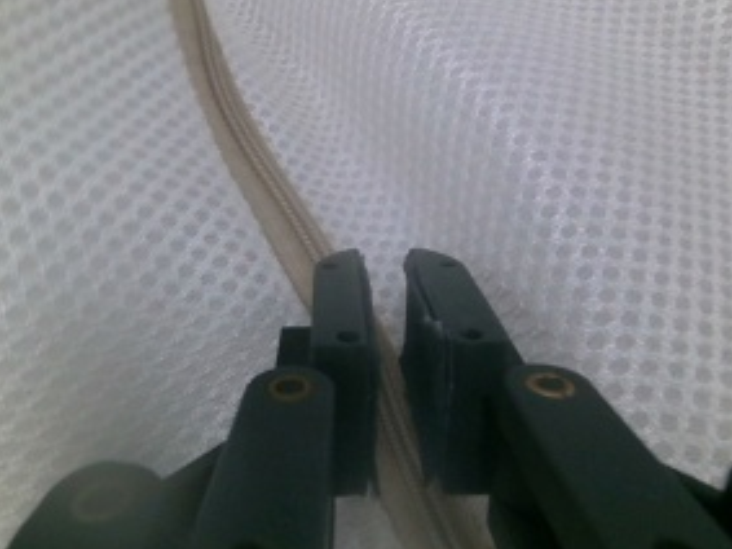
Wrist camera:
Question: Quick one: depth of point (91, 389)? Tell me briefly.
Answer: Looks like 8.9 cm.

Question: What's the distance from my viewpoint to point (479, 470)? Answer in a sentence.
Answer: It's roughly 7.9 cm from the lens.

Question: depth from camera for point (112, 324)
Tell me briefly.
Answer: Roughly 9.1 cm.

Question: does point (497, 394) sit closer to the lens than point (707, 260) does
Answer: yes

